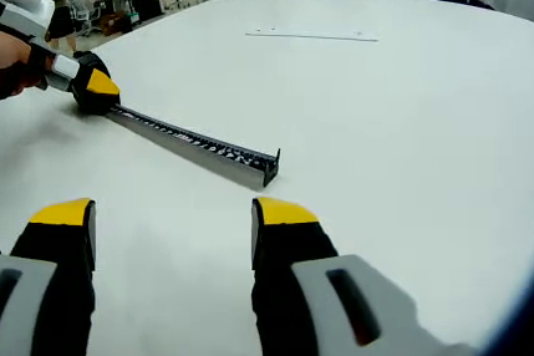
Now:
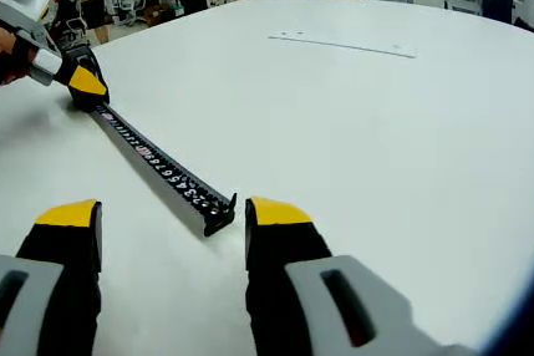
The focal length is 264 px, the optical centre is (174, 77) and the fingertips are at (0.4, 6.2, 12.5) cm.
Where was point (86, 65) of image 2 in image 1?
[100, 68]
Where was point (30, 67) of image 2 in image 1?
[46, 75]
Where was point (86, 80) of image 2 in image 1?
[102, 82]
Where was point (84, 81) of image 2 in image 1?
[100, 83]
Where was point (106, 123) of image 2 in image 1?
[129, 122]
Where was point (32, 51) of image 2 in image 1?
[49, 58]
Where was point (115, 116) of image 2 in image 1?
[134, 114]
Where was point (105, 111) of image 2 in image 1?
[121, 111]
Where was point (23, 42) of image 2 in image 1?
[39, 50]
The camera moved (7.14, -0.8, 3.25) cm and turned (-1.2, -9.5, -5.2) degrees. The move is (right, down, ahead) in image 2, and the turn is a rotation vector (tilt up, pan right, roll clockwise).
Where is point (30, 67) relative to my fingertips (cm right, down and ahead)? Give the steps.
In image 1: (46, 75)
Lens distortion: too large to triangulate
Depth ≈ 29.3 cm
Right of the camera ≈ -17.9 cm
Down from the camera ≈ -1.2 cm
Offset = (right, down, depth) − fingertips = (-17.9, -1.2, 29.3) − (0.4, 6.2, 12.5) = (-18.3, -7.4, 16.8) cm
Between the fingers? no
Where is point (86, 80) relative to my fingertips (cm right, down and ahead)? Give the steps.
In image 1: (102, 82)
Lens distortion: small
Without the rotation = (102, 82) rotated by (1.2, 9.5, 5.2) degrees = (147, 72)
Disparity in x = 147 − 86 = 61 px
Pixels from centre = 147 − 174 = -27 px
Depth = (focal length × move right − pixels from centre × move ahead) ÷ disparity = (264 × 7.14 − (-27) × 3.25) ÷ 61 = (1884.96 − (-87.75)) ÷ 61 = 1972.71 ÷ 61 = 32.3 cm
Right of the camera ≈ -11.2 cm
Down from the camera ≈ 0.4 cm
Offset = (right, down, depth) − fingertips = (-11.2, 0.4, 32.3) − (0.4, 6.2, 12.5) = (-11.6, -5.8, 19.8) cm
Between the fingers? no
